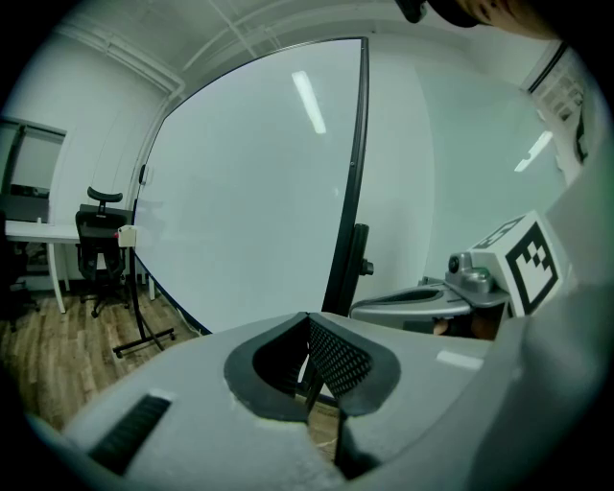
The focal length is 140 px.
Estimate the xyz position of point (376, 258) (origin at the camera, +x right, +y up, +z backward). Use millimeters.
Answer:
(331, -73, -661)

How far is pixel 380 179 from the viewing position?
65.9cm

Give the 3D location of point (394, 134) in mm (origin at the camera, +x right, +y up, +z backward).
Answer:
(487, 613, -630)

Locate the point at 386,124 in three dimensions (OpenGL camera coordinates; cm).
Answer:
(45.5, 69.9, -64.4)

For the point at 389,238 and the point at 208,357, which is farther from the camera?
the point at 389,238

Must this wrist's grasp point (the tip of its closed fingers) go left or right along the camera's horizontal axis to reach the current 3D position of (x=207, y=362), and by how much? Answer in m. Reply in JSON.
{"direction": "left", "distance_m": 0.059}

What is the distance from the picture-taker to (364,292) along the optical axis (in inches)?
26.61

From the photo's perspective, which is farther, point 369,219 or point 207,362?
point 369,219

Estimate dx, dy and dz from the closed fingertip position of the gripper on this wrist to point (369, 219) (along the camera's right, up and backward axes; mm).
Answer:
(294, 173, -564)

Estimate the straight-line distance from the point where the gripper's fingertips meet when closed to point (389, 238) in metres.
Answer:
0.662

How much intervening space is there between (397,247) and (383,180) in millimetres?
345

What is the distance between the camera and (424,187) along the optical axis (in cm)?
58.5

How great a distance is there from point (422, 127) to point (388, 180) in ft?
1.490

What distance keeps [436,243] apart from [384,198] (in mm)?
321

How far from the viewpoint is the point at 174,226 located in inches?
15.62

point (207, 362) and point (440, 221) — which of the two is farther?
point (440, 221)

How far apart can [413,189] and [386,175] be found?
0.156 meters

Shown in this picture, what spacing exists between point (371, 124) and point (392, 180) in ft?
1.280

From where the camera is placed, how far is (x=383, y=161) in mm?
654

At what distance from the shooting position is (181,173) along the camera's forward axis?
398mm

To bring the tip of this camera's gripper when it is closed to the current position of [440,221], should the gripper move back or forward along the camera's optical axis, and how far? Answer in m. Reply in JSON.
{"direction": "forward", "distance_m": 0.394}

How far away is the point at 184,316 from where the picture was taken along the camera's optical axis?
114.7 cm

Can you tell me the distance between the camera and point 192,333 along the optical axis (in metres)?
1.041

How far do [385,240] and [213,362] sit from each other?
0.733 m

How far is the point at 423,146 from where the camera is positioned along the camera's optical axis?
22.76 inches
